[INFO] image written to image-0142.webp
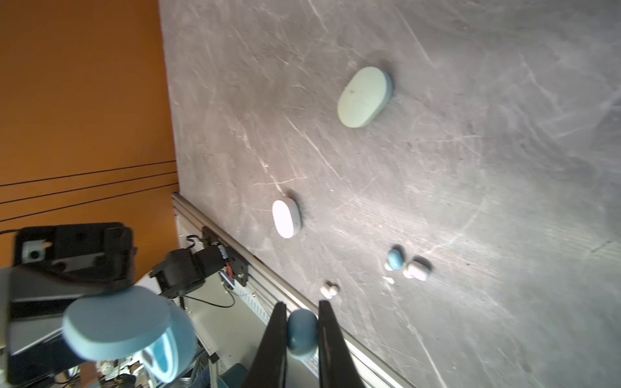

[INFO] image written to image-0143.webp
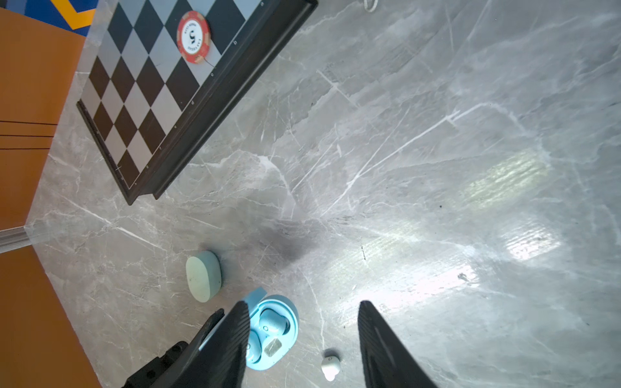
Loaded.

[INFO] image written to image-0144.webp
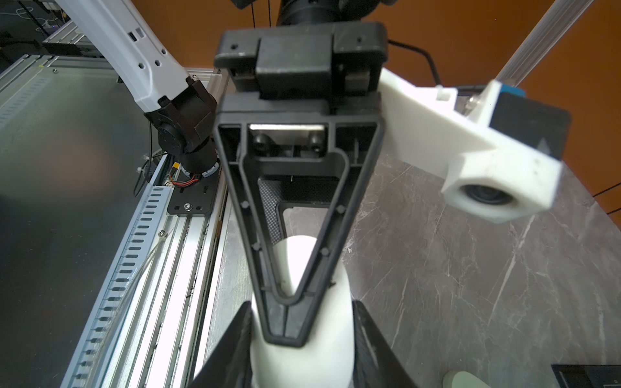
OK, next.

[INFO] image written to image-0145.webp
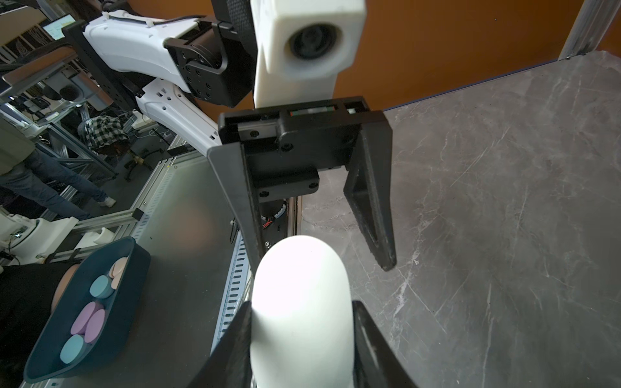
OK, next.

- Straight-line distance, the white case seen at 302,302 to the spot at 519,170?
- roughly 489 millimeters
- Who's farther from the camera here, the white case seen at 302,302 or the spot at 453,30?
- the spot at 453,30
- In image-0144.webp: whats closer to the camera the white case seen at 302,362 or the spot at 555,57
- the white case seen at 302,362
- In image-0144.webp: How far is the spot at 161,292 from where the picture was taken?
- roughly 301 millimeters
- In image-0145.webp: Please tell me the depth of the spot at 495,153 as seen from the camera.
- roughly 415 millimeters
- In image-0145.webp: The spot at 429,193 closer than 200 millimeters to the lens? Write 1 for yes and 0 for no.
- 0
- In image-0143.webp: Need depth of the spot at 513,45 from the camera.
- roughly 144 millimeters
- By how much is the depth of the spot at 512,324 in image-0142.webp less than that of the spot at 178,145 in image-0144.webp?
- 111 millimeters
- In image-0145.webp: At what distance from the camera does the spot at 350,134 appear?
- roughly 139 millimeters
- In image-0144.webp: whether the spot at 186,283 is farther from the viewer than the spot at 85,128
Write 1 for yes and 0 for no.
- 0
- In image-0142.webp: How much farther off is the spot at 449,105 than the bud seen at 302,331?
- roughly 115 millimeters
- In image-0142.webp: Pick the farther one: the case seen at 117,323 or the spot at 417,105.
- the spot at 417,105
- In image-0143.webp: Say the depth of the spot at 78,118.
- roughly 382 millimeters
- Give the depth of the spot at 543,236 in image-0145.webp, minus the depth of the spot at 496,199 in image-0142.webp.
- 123 millimeters
